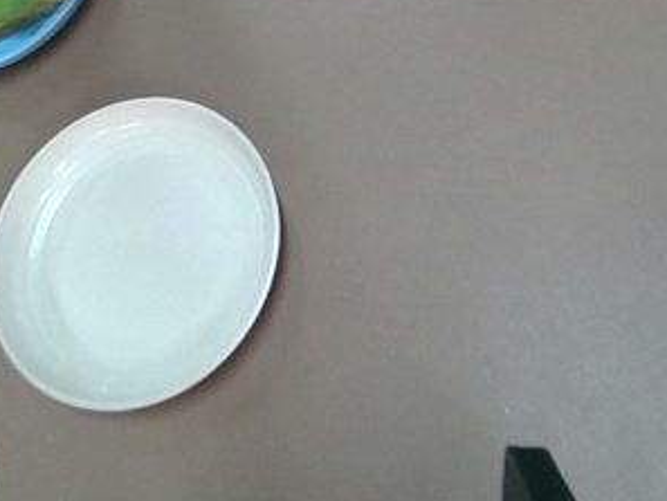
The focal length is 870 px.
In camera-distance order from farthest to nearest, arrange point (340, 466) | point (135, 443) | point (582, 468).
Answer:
point (135, 443) > point (340, 466) > point (582, 468)

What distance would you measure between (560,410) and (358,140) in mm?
196

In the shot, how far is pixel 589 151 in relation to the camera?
502 millimetres

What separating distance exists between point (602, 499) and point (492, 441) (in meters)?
0.060

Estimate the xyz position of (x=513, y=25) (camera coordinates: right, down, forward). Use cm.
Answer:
(11.2, -14.1, 53.3)

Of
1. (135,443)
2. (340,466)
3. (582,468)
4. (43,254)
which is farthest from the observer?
(43,254)

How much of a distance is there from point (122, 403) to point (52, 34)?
10.66 inches

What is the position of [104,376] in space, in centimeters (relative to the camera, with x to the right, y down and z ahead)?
(-13.7, 7.4, 52.7)

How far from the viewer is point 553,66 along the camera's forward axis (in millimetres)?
519

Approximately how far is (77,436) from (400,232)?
0.231m

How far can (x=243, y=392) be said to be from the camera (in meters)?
0.517

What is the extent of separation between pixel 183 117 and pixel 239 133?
0.044 m

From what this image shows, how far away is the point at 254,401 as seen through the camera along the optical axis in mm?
514

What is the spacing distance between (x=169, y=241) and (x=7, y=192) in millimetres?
137

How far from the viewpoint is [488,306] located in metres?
0.494

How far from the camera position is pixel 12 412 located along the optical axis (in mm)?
552

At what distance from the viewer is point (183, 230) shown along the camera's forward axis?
548mm

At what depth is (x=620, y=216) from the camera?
488 mm

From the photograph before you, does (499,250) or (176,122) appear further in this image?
(176,122)

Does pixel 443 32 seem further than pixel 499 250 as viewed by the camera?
Yes

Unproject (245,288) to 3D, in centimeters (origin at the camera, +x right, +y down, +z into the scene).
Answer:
(-5.2, 2.1, 52.2)

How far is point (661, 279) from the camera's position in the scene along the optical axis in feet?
1.557
